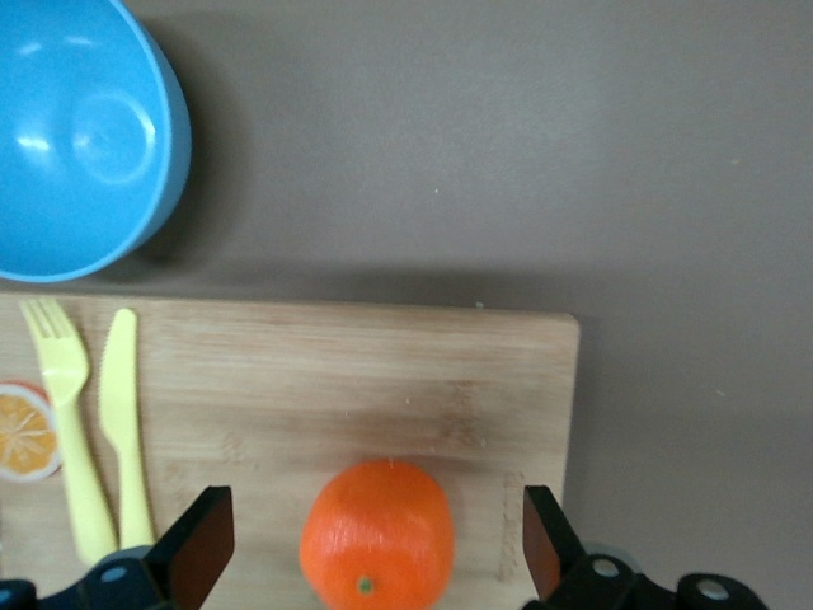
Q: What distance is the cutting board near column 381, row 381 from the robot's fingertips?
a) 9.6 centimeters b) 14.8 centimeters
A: a
